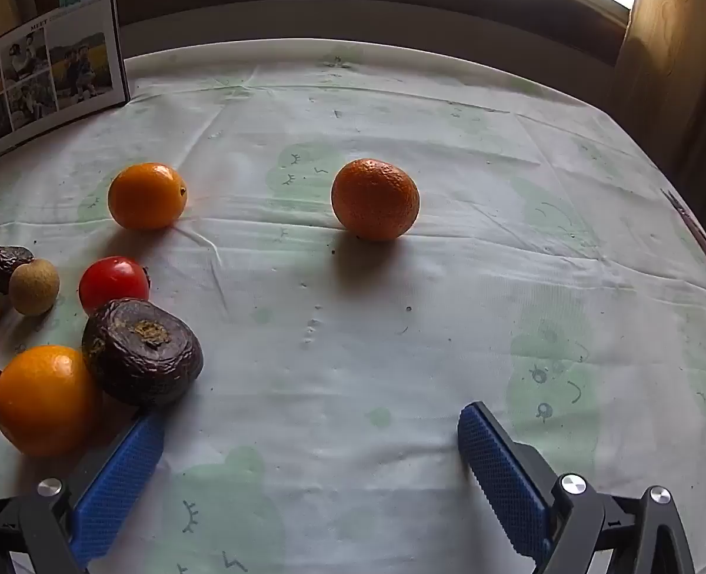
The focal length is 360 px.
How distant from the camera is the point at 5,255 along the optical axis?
11.7 cm

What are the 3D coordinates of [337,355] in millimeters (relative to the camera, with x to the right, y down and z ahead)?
(-5, 24, 128)

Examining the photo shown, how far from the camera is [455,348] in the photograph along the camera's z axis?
0.134 metres

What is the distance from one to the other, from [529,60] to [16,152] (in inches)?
32.33

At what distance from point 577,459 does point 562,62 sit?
0.754 metres

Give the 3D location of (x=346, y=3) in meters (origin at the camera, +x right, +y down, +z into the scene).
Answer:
(0.007, -0.508, 0.505)

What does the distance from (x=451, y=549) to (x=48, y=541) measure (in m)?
0.107

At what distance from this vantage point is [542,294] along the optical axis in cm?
15.5

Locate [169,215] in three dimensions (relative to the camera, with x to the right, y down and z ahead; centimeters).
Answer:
(-8.7, -3.6, 15.6)

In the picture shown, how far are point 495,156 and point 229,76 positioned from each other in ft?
0.871

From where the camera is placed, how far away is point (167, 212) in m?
0.155

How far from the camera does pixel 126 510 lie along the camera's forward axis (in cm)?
6.8

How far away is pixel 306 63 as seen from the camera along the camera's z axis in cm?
33.2

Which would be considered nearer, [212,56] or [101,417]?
[101,417]

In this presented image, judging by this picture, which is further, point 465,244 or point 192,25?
point 192,25

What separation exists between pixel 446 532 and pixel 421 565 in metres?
0.013

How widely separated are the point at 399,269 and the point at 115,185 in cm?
14.2

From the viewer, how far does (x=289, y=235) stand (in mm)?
165

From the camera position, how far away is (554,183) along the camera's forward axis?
22.1 centimetres

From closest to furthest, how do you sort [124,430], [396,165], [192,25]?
[124,430]
[396,165]
[192,25]

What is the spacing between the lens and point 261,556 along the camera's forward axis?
0.269 ft

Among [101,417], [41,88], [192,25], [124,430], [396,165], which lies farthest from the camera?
[192,25]

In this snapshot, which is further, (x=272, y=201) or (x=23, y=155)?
(x=23, y=155)
